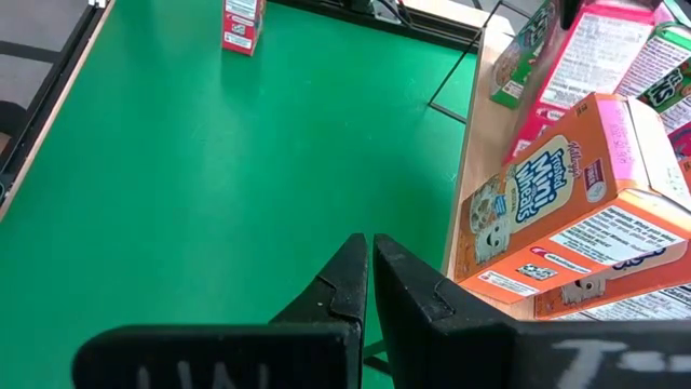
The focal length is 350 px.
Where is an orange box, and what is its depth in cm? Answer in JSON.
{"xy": [581, 206], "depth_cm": 15.7}
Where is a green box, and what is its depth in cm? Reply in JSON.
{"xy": [512, 68], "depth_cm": 33.9}
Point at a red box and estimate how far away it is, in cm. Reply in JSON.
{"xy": [245, 16], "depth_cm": 44.8}
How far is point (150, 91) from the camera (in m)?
0.419
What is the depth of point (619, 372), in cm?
3.5
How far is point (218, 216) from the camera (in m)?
0.365
